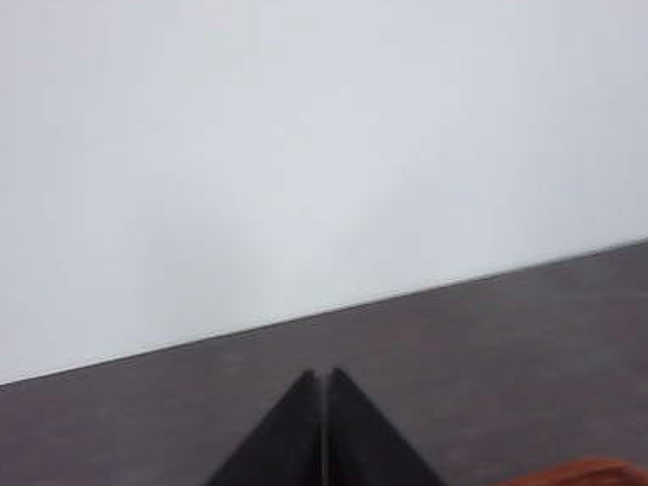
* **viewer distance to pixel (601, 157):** 32.7 inches
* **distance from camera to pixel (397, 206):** 31.2 inches
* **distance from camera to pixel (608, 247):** 34.9 inches
